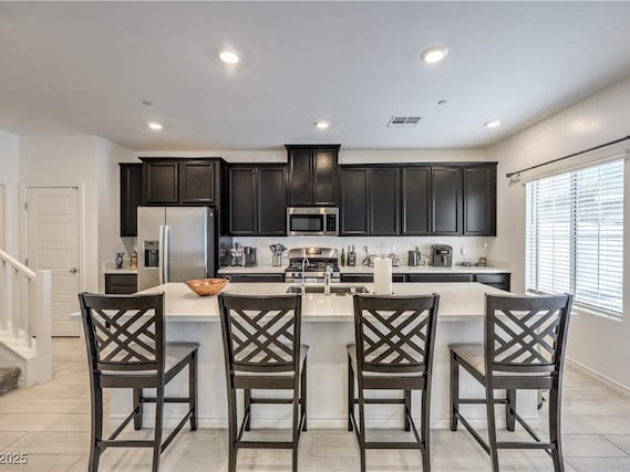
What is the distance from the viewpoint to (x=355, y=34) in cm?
202

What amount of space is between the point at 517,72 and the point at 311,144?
2.61 m

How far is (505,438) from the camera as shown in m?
2.16

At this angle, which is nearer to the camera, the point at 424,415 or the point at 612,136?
the point at 424,415

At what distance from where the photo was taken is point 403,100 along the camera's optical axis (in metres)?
2.99

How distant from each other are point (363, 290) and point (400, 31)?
1.92 meters

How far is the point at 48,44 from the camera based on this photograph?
2.16 metres

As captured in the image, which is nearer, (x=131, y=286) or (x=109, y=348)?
(x=109, y=348)

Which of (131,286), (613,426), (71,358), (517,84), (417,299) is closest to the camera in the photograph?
(417,299)

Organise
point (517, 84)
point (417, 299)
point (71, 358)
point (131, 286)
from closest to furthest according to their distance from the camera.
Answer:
1. point (417, 299)
2. point (517, 84)
3. point (71, 358)
4. point (131, 286)

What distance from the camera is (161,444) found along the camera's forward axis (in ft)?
5.92

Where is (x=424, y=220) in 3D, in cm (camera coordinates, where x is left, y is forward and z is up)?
(-163, 469, 23)

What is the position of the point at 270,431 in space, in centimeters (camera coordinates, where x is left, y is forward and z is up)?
(31, 223, -138)

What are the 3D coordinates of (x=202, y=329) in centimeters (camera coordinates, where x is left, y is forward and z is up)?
(81, 229, -68)

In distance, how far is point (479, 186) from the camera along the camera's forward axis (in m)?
4.65

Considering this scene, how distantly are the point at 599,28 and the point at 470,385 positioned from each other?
98.3 inches

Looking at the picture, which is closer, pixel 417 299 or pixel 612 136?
pixel 417 299

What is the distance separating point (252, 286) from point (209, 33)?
203 centimetres

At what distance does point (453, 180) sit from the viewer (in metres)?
4.66

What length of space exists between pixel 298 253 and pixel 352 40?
3298mm

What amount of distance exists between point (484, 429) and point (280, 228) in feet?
11.1

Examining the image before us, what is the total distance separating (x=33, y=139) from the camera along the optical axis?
4259mm

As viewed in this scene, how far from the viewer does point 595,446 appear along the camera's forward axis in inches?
80.7
